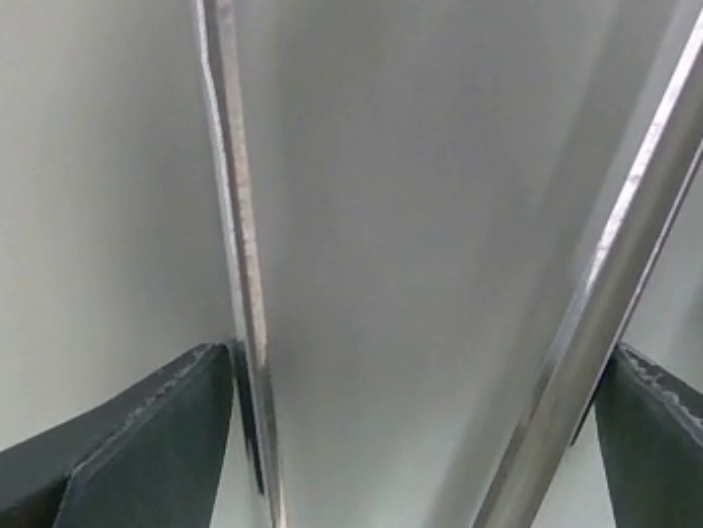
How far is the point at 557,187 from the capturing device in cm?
14.7

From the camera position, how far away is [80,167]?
148 millimetres

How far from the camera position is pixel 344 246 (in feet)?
0.49

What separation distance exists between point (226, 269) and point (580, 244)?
0.07 m

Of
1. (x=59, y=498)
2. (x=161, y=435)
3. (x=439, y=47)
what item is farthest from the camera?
(x=439, y=47)

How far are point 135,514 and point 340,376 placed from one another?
60 millimetres

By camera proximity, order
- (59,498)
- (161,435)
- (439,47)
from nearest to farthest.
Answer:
(59,498) < (161,435) < (439,47)

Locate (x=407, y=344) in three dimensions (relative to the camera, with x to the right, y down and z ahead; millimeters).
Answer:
(11, 16, 154)

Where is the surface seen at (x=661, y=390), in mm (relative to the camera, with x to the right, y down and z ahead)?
(46, 19, 114)

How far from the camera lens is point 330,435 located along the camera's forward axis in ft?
0.52

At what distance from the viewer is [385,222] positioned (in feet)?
0.49

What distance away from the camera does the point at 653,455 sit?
111mm

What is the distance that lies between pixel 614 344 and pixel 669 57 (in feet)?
0.18

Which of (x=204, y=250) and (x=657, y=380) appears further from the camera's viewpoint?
(x=204, y=250)

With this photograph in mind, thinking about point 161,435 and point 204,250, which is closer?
point 161,435

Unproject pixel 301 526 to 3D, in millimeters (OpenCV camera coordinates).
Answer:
(-10, 54, 163)

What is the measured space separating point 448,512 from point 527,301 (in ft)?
0.15

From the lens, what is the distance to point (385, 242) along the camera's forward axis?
0.15 metres

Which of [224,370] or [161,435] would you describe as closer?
[161,435]

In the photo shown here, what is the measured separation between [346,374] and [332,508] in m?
0.03

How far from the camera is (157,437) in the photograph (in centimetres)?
11.2

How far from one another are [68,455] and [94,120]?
7.2cm

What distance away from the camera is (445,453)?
0.16 m
